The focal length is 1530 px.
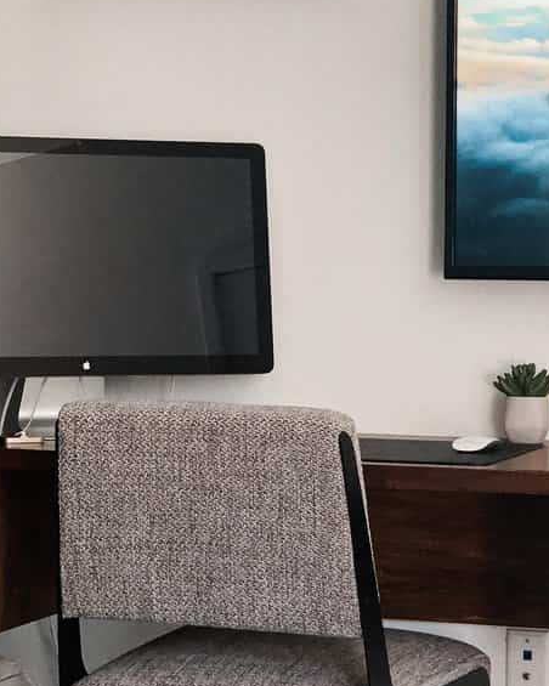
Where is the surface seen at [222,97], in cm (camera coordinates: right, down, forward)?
(-9, -45, 280)

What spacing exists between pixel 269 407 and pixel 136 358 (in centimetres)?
64

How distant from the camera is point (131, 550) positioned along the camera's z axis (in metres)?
2.07

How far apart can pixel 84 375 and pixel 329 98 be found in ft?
2.17

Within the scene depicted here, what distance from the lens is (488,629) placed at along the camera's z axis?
8.77ft

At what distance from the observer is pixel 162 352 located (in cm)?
259

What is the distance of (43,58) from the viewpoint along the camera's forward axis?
2.91m

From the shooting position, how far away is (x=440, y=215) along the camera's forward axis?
2.66 meters

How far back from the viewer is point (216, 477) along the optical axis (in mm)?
1994

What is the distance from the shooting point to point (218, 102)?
2.80 m

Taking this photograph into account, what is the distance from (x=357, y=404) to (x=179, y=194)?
49 cm

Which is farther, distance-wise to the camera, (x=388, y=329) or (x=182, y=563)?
(x=388, y=329)

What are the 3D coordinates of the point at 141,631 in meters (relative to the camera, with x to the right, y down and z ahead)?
(-0.24, 0.53, 2.86)

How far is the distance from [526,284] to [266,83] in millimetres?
598

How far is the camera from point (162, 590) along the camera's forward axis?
207 centimetres

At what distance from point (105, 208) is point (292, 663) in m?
0.83

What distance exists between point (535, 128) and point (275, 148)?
485 millimetres

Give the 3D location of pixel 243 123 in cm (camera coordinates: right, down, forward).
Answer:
(-6, -40, 278)

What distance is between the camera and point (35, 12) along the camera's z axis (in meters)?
2.91

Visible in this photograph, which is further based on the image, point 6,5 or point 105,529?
point 6,5
